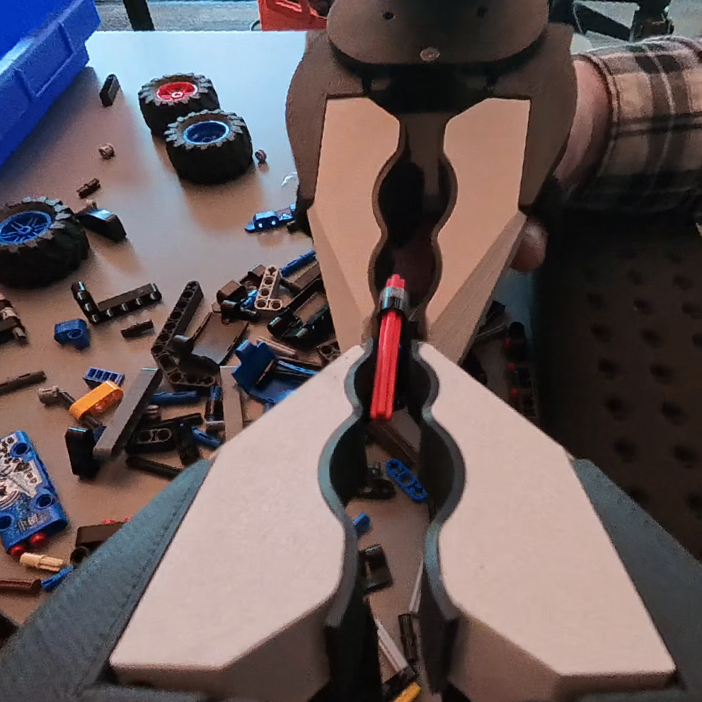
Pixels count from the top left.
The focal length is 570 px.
**Distance of the red axle near 386,368 from camera < 200 millimetres?**
yes

**What's farther from the viewpoint: pixel 611,54 or pixel 531,671?**
pixel 611,54

**Roughly how far is the red axle near 386,368 from pixel 610,277 in the actual scene? Roughly is fine. Spell it out.**
two hundred one millimetres

